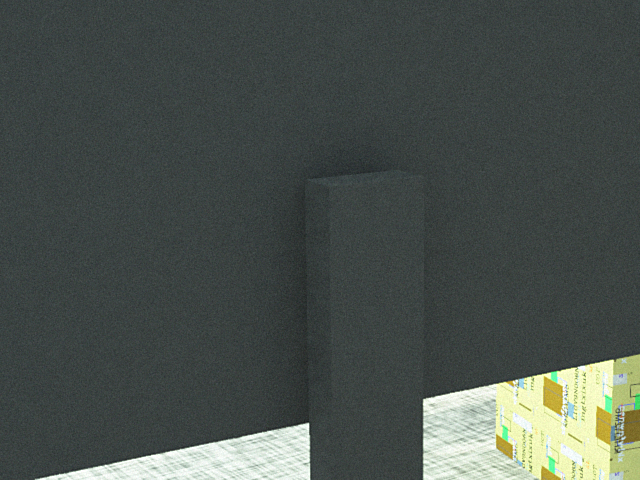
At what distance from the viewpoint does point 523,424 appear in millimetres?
972

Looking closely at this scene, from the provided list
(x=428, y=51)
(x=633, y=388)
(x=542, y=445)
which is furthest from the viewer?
(x=542, y=445)

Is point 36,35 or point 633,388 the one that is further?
point 633,388

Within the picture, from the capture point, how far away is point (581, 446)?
89.5 cm

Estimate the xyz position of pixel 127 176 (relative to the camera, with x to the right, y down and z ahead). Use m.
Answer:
(-0.090, -0.030, 0.586)

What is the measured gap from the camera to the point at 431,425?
1.073 metres

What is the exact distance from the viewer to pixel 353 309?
24.72 inches

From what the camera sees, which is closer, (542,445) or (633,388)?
(633,388)

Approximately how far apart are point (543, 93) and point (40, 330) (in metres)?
0.304

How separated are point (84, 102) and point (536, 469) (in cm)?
53.1

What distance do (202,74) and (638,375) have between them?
1.361 feet

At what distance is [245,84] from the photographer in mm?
606

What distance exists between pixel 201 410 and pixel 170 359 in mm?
33

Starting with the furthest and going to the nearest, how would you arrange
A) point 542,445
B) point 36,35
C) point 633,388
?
point 542,445
point 633,388
point 36,35

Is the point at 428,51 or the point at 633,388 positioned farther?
the point at 633,388

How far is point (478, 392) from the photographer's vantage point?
1.154 metres

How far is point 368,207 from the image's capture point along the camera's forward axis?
621 millimetres

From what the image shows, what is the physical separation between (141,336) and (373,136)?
15.7 centimetres

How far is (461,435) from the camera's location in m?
1.049

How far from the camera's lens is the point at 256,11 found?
1.976 feet

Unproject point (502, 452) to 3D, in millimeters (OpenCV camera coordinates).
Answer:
(147, 171, 1009)

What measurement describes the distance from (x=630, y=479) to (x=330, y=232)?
374 mm

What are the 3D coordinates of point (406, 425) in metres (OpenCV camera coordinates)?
(0.045, 0.097, 0.657)
